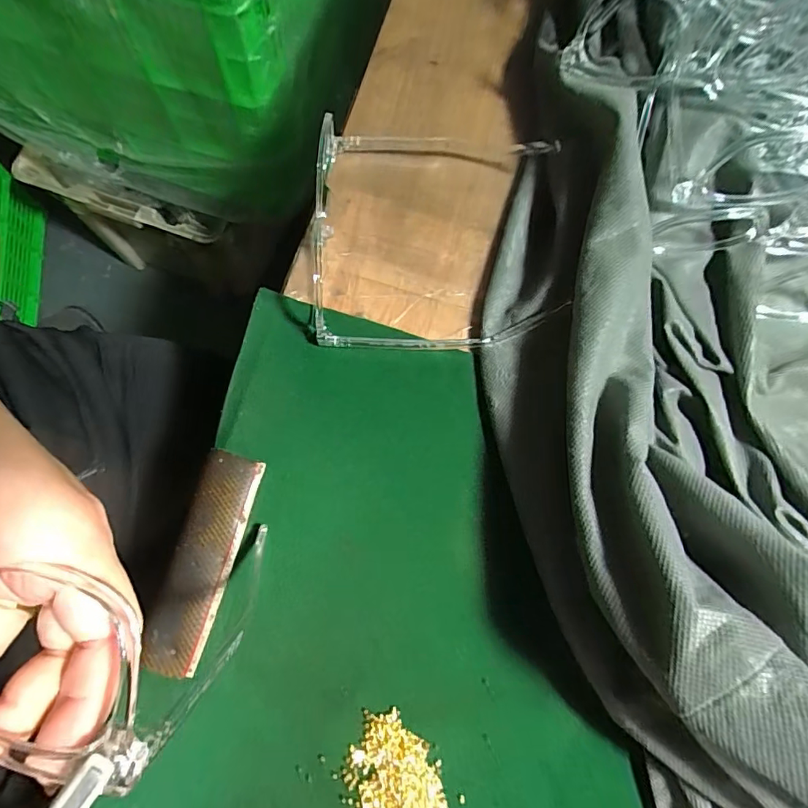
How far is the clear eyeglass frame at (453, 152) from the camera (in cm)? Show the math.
Endpoints: (316, 152), (560, 150)
Real span ≈ 15.6 cm
Span in pixels = √((560 - 316)² + (152 - 150)²) = 244 px
Focal length ≈ 480 px
Depth = focal length × real span / span in pixels = 480 × 15.6 / 244 = 30.7 cm
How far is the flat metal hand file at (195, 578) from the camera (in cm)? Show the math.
Endpoints: (240, 456), (159, 675)
Real span ≈ 13.0 cm
Span in pixels = √((240 - 159)² + (675 - 456)²) = 233 px
Depth = focal length × real span / span in pixels = 480 × 13.0 / 233 = 26.8 cm
